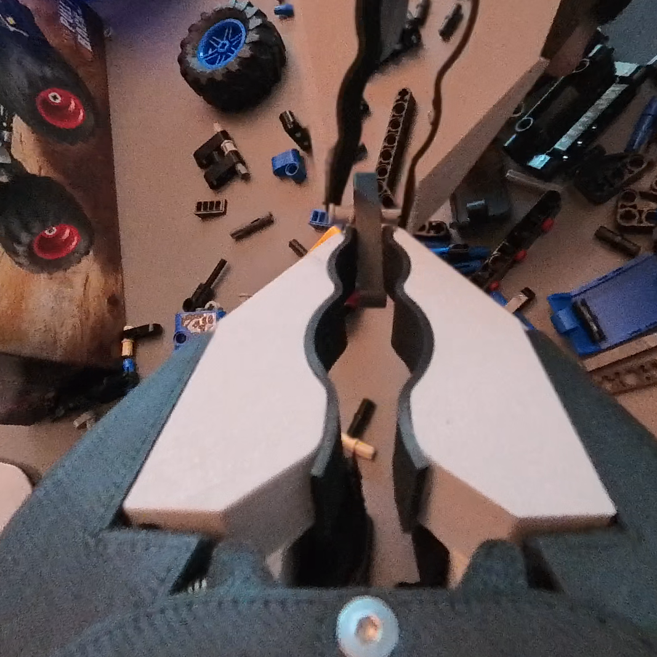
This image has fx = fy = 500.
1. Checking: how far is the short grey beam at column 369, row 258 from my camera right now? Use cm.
14.0cm
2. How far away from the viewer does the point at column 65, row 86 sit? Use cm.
28.4cm
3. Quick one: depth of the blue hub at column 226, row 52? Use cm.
25.7cm
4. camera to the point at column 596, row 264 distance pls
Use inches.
7.0in
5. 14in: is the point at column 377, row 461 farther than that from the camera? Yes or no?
no
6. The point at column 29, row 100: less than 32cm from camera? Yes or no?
yes
